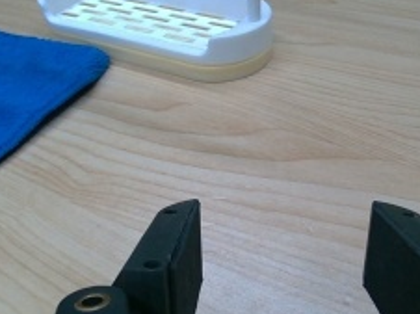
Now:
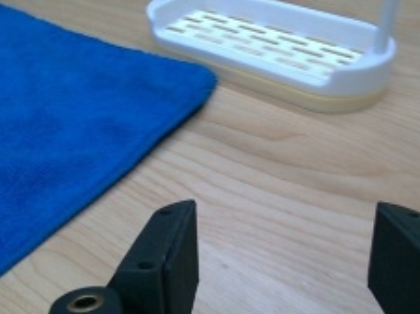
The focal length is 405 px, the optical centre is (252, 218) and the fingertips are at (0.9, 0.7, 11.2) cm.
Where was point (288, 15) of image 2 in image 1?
out of view
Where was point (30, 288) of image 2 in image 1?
out of view
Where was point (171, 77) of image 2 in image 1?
[62, 59]
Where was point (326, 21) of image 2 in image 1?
out of view
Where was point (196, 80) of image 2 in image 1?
[85, 61]
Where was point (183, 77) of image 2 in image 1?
[73, 58]
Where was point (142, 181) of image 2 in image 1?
[27, 158]
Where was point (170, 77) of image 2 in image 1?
[60, 59]
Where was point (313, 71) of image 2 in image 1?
[197, 43]
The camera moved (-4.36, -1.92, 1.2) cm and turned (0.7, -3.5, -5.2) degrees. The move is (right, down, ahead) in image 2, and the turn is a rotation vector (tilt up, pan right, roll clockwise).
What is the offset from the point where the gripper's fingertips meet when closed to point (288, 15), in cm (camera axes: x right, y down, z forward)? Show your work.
Same point in image 1: out of view, so can't triangulate
Estimated depth ≈ 26.3 cm
Right of the camera = (x - centre x) * depth / focal length = (288 - 252) * 26.3 / 405 = 2.3 cm
Down from the camera = (y - centre y) * depth / focal length = (15 - 218) * 26.3 / 405 = -13.2 cm
From the fingertips = (right, down, depth) - fingertips = (2.3, -13.2, 26.3) - (0.9, 0.7, 11.2) = (1.4, -13.9, 15.1) cm
If I closed now, would that point be between the fingertips? no
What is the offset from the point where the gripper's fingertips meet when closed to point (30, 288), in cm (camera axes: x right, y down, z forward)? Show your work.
Same point in image 1: out of view, so can't triangulate
Estimated depth ≈ 15.8 cm
Right of the camera = (x - centre x) * depth / focal length = (30 - 252) * 15.8 / 405 = -8.7 cm
Down from the camera = (y - centre y) * depth / focal length = (288 - 218) * 15.8 / 405 = 2.7 cm
From the fingertips = (right, down, depth) - fingertips = (-8.7, 2.7, 15.8) - (0.9, 0.7, 11.2) = (-9.6, 2.0, 4.6) cm
If I closed now, would that point be between the fingertips? no
